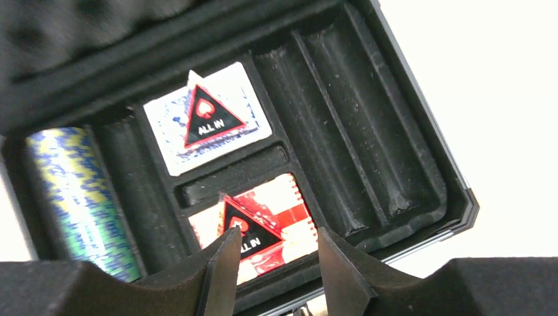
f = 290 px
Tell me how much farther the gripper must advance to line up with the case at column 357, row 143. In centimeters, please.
11.1 centimeters.
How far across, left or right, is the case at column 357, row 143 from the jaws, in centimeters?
6.8 centimeters right.
